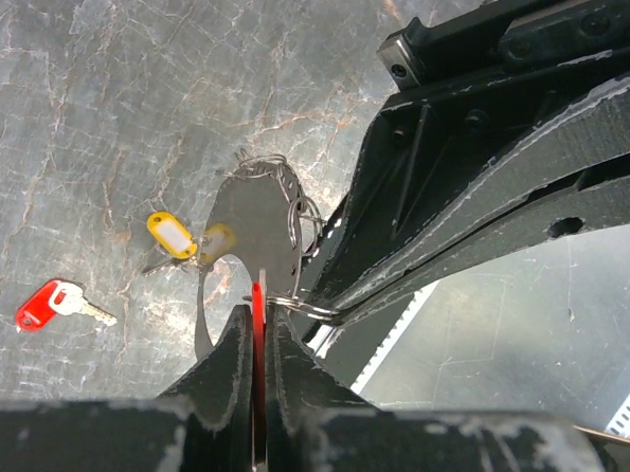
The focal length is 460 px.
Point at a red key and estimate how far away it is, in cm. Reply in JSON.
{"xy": [36, 312], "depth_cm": 34.9}
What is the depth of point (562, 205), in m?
0.129
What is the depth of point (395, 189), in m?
0.158
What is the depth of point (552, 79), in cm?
12.3
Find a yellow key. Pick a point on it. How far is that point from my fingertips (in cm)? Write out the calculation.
Where the fingertips would meet: pixel (260, 312), depth ≈ 14.9 cm
Yellow key: pixel (167, 230), depth ≈ 36.1 cm
Ahead = object depth - fingertip depth = 36.1 - 14.9 = 21.2 cm
Right of the fingertips ≈ -7.6 cm
Down from the fingertips ≈ -3.9 cm
Straight-line distance = sqrt(ahead^2 + right^2 + down^2) = sqrt(21.2^2 + (-7.6)^2 + (-3.9)^2) = 22.9 cm
